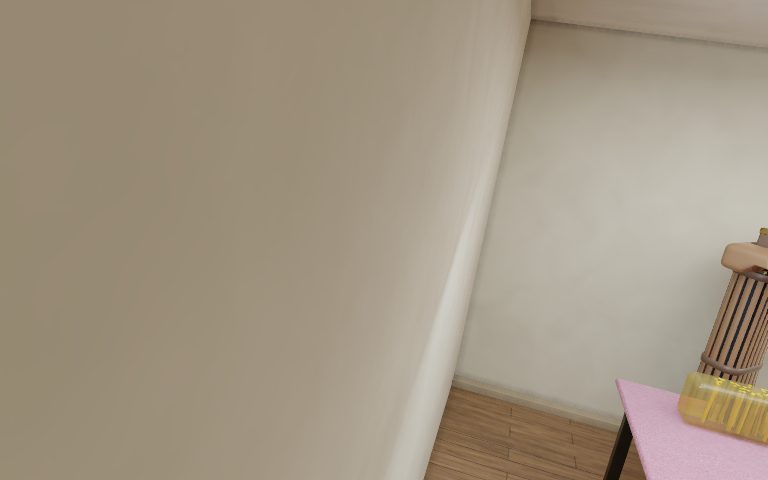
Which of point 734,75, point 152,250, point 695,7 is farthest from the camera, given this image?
point 734,75

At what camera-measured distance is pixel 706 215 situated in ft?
10.58

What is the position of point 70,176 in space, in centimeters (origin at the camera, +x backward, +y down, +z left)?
(-16.2, -2.0, 9.7)

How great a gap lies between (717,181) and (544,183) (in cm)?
100.2

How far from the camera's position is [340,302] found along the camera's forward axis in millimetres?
488

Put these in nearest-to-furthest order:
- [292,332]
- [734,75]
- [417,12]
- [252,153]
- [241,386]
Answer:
1. [252,153]
2. [241,386]
3. [292,332]
4. [417,12]
5. [734,75]

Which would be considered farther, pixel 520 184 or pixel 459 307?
pixel 520 184

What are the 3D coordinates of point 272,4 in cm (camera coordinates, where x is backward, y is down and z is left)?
(-25.5, -11.5, 5.4)

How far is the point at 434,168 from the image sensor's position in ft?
2.80

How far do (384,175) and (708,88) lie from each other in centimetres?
327.5

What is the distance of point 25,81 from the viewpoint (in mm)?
141

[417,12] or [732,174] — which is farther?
[732,174]

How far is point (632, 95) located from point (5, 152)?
11.663ft

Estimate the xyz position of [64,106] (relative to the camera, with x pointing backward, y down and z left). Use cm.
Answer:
(-15.4, -3.9, 9.4)

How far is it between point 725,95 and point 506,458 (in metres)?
2.50

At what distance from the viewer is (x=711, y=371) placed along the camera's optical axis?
2.91 metres

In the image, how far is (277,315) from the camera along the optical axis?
0.35 meters

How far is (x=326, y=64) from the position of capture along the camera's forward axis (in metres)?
0.34

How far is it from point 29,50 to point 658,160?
11.797 feet

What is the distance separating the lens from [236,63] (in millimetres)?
236

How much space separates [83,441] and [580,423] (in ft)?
12.90

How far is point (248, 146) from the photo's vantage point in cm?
26.2

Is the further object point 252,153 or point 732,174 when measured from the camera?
point 732,174
